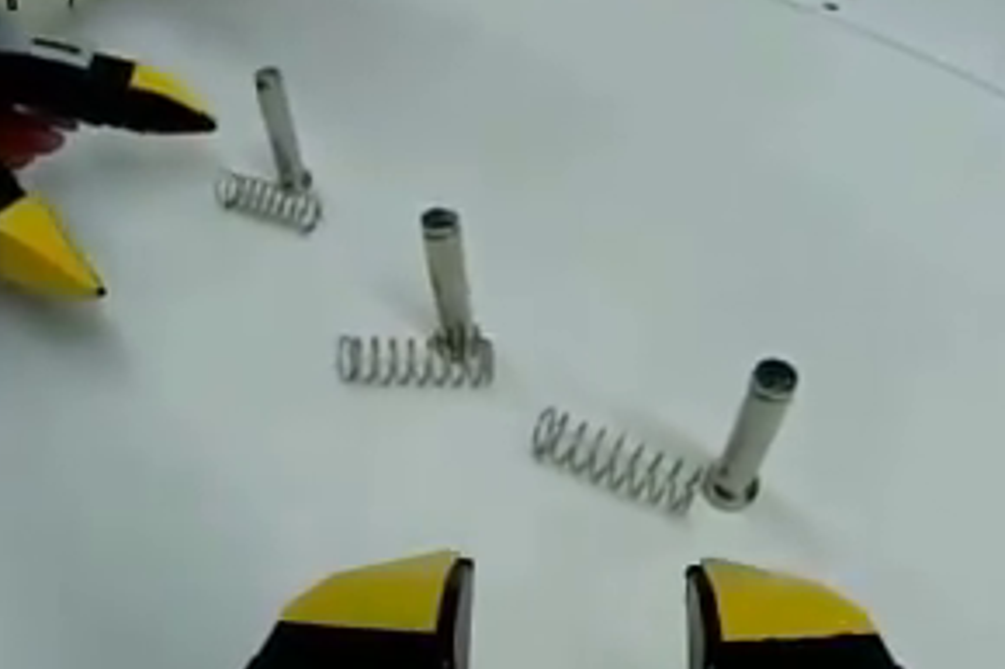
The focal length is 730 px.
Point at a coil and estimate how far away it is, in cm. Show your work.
Position in the image: (376, 362)
Edge pixels: (337, 362), (493, 362)
Span in the image = 493 − 337 = 156 px
True span ≈ 5.4 cm
Depth = focal length × true span ÷ span in the image = 730 × 5.4 ÷ 156 = 25.3 cm
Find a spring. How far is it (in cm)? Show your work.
Position in the image: (622, 466)
Edge pixels: (536, 430), (694, 493)
Span in the image = √((694 − 536)² + (493 − 430)²) = 170 px
True span ≈ 5.2 cm
Depth = focal length × true span ÷ span in the image = 730 × 5.2 ÷ 170 = 22.3 cm
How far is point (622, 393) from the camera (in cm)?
23.8
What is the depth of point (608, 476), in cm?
21.4
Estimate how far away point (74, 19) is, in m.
0.47
